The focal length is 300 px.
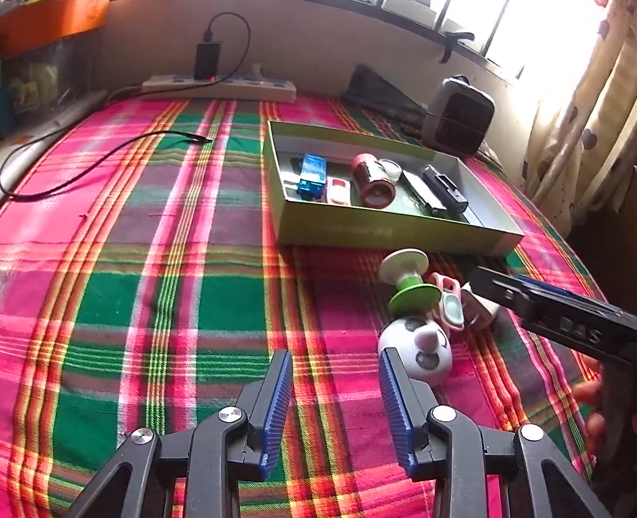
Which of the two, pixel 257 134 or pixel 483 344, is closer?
pixel 483 344

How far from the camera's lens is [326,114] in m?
0.452

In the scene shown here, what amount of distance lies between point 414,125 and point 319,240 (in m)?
0.469

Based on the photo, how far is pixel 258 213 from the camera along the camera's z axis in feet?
0.731

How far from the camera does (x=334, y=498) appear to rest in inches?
3.92

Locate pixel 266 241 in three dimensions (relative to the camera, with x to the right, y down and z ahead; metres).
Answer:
(-0.036, -0.012, 0.203)

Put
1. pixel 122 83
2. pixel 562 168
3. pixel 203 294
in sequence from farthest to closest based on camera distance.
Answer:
pixel 562 168 > pixel 122 83 > pixel 203 294

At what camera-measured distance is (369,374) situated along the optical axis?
150 millimetres

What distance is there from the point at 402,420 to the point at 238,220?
17.7 centimetres

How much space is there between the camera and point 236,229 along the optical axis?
0.670 feet

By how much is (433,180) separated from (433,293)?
19.0 cm

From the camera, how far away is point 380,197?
0.820 feet

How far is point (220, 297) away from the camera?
163mm

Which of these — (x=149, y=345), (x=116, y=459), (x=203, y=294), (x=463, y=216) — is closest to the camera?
(x=116, y=459)

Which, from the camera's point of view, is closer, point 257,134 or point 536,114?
point 257,134

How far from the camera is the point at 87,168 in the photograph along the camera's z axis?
8.60 inches

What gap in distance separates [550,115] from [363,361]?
0.744 metres

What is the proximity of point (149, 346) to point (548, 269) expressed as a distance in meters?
0.408

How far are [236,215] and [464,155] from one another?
43.5 cm

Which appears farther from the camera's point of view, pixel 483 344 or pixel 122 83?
pixel 122 83

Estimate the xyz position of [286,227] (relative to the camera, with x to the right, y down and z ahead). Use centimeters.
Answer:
(-2.1, -2.0, 19.0)

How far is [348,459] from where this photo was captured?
11.4 centimetres

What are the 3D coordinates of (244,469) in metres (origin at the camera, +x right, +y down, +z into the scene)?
(-0.020, 0.053, 0.061)
